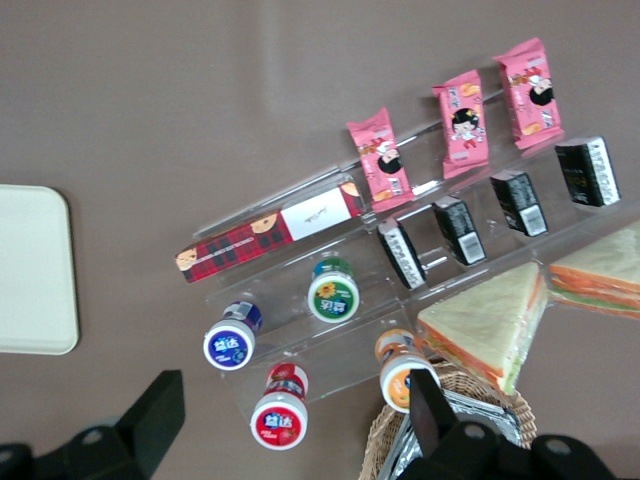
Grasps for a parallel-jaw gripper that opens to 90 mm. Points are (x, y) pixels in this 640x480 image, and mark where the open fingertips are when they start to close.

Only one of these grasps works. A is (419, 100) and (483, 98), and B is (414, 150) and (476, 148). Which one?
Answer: A

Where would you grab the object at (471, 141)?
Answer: [[429, 146], [485, 108]]

